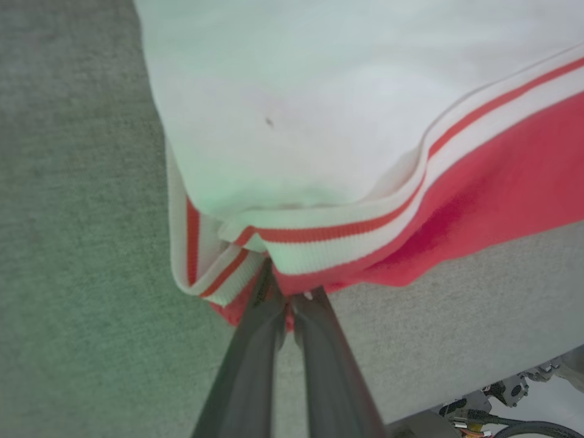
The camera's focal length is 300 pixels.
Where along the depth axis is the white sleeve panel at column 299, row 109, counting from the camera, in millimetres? 79 mm or so.
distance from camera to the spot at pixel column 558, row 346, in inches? It's roughly 6.9 in from the lens.
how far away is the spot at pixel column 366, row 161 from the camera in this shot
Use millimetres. It's roughly 90 mm from the lens.
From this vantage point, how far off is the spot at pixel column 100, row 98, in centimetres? 6.8 cm, roughly.
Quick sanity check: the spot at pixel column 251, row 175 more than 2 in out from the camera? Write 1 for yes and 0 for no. 1
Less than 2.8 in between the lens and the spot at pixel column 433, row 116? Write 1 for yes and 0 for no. 0
